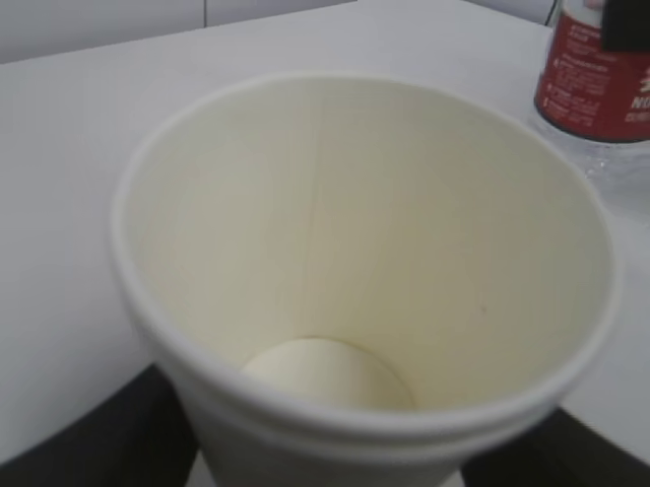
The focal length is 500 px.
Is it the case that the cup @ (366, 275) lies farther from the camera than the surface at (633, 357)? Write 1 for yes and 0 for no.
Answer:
0
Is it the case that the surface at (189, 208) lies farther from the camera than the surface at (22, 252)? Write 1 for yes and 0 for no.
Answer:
0
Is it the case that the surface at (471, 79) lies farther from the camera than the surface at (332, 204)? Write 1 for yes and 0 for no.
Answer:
1
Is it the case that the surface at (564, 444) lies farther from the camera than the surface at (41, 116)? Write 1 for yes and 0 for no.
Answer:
0
